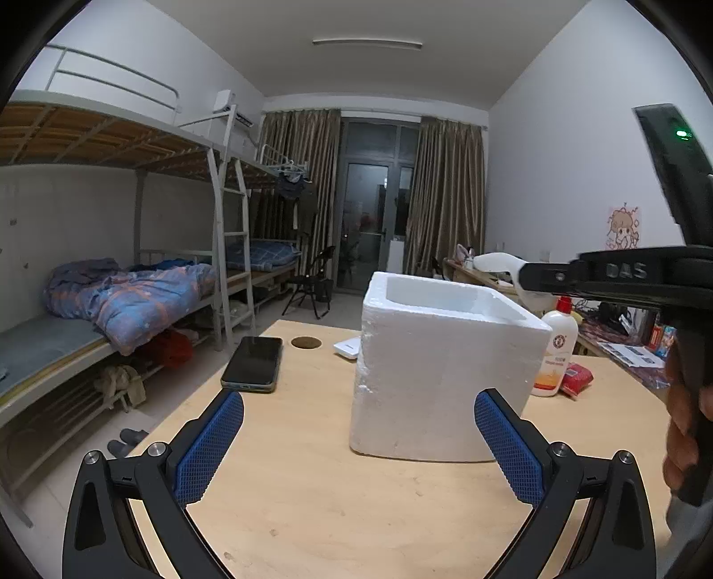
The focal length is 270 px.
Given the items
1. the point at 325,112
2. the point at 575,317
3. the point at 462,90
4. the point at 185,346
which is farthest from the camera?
the point at 325,112

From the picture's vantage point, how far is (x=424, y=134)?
3169 mm

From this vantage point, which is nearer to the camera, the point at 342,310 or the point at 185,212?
the point at 185,212

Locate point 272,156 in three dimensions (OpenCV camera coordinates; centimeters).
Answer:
(-125.8, -222.6, 341.1)

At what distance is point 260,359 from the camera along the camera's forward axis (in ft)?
1.332

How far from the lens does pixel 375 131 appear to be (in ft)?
11.080

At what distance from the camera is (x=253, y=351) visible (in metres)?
0.424

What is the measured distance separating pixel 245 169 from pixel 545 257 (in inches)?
107.64

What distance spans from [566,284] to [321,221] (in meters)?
3.735

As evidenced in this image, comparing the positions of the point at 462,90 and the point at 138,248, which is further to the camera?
the point at 462,90

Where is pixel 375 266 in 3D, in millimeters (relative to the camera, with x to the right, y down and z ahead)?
(244, -620, 3906)

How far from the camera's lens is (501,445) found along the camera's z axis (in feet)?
0.259

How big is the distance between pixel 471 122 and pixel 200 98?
3.541m

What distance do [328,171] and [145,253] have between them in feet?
8.493

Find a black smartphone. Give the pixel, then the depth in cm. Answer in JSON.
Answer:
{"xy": [254, 363], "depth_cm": 38.8}

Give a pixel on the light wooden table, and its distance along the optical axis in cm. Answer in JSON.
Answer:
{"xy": [312, 490], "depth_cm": 20.4}

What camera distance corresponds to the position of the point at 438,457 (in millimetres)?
246

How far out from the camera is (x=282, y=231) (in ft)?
12.111

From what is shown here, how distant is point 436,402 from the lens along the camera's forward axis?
0.226 m
